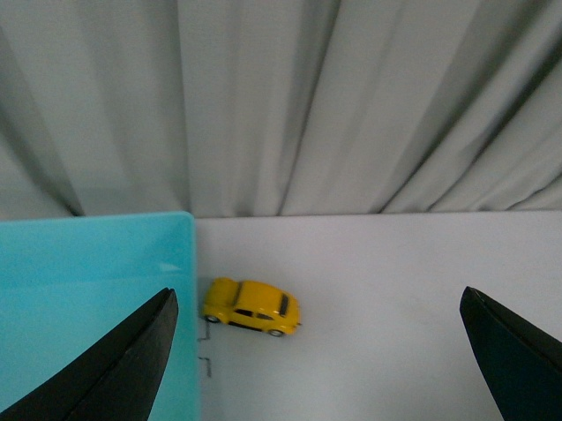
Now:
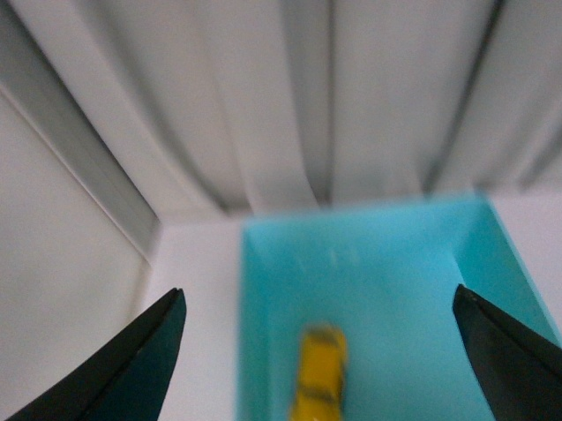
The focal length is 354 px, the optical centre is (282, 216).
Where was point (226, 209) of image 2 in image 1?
out of view
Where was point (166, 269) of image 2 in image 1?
out of view
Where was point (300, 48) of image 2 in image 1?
[20, 84]
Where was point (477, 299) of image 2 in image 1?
on the gripper
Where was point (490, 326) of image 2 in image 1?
on the gripper
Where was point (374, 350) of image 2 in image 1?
hidden
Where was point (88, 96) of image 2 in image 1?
out of view
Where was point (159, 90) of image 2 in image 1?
out of view
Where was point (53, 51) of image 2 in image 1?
out of view
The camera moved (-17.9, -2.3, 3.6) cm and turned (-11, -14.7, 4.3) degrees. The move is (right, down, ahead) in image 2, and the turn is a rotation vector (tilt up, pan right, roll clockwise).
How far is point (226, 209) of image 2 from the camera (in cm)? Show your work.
Match in image 1: out of view, so can't triangulate
Depth ≈ 47.7 cm
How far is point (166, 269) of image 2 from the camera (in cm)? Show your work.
Match in image 1: out of view, so can't triangulate
Depth ≈ 41.9 cm
